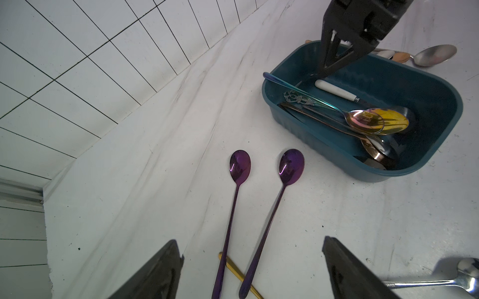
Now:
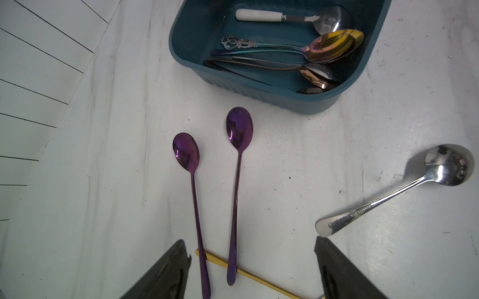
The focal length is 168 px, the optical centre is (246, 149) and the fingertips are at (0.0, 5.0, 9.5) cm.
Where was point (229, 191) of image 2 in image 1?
[264, 214]
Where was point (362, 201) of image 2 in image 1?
[386, 277]
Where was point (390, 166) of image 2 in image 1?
[421, 257]
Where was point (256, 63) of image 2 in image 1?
[321, 119]
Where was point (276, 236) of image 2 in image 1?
[296, 273]
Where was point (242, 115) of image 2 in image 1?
[297, 157]
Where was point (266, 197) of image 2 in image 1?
[296, 234]
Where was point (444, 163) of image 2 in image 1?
[477, 277]
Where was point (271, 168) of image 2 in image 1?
[308, 211]
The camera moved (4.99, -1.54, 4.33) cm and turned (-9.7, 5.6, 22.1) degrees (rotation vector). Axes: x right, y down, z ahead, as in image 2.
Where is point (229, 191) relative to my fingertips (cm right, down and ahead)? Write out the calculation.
Same point in image 1: (264, 214)
Lens distortion: small
Without the rotation = (264, 214) rotated by (9.7, -5.6, -22.1) degrees = (264, 175)
Parallax in x = 264 - 229 = 35 px
Pixels from centre = 264 - 246 = 18 px
Depth = (focal length * move right - pixels from centre * move ahead) / parallax = (168 * 4.99 - 18 * 4.33) / 35 = (838.32 - 77.94) / 35 = 760.38 / 35 = 21.7 cm
Right of the camera: about -2.3 cm
Down from the camera: about 5.0 cm
From the fingertips = (right, down, depth) - fingertips = (-2.3, 5.0, 21.7) - (0.0, 5.0, 9.5) = (-2.3, 0.0, 12.2) cm
Would closing now pinch that exact spot? no
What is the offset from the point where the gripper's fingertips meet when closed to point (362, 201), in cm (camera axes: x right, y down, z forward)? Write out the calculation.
Same point in image 1: (386, 277)
Lens distortion: small, but non-square pixels can throw off triangulation
Estimated depth: about 18.3 cm
Right of the camera: about 12.5 cm
Down from the camera: about 5.3 cm
From the fingertips = (right, down, depth) - fingertips = (12.5, 5.3, 18.3) - (0.0, 5.0, 9.5) = (12.5, 0.3, 8.8) cm
Would closing now pinch that exact spot? no
